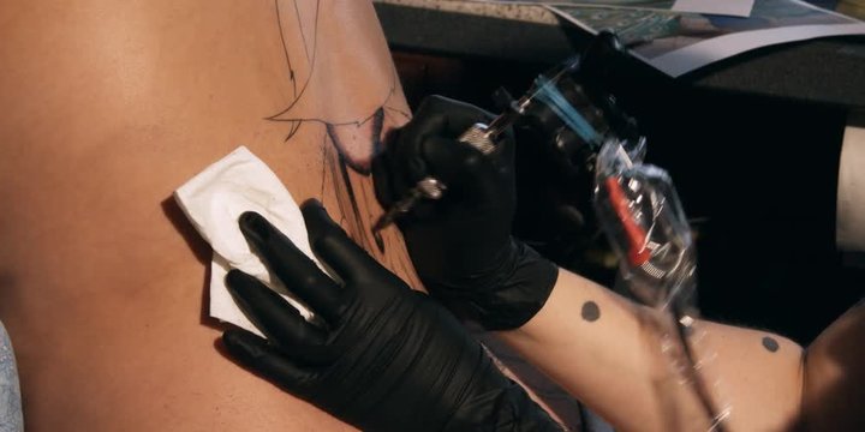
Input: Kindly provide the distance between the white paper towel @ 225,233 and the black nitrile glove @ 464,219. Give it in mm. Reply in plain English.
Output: Straight-line distance, the white paper towel @ 225,233 to the black nitrile glove @ 464,219: 192 mm.
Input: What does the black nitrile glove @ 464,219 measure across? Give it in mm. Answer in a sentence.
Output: To fit around the black nitrile glove @ 464,219, the fingers should spread 86 mm.
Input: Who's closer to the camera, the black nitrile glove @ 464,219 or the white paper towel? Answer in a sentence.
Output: In the comparison between the black nitrile glove @ 464,219 and the white paper towel, the closer to the camera is the white paper towel.
